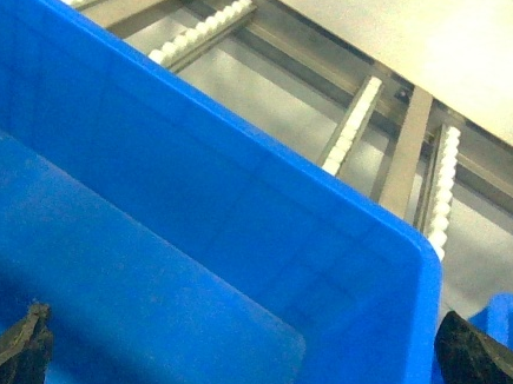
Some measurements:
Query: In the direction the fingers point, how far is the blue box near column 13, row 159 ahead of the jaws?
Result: 13.4 in
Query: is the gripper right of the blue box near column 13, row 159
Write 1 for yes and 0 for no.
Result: 1
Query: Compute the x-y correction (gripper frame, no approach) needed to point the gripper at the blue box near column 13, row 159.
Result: 7.6 in left, 4.1 in down
